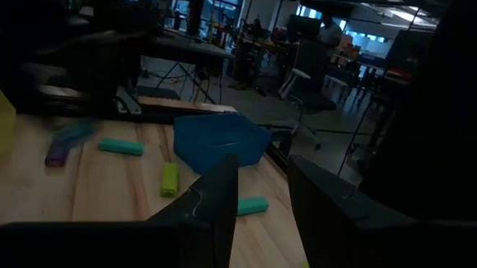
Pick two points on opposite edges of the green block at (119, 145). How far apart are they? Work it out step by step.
Physical size ≈ 7.6 cm
Edges: (99, 143), (143, 149)
Apparent size = √((143 - 99)² + (149 - 143)²) = 44 px
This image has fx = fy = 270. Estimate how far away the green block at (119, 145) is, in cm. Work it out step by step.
Distance = focal length · physical size / apparent size = 270 · 7.6 / 44 = 46.6 cm
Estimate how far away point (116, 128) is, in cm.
56.8
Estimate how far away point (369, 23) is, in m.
5.13
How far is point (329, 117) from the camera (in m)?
4.32
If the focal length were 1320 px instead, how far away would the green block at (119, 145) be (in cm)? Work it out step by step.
Distance = focal length · physical size / apparent size = 1320 · 7.6 / 44 = 228.0 cm
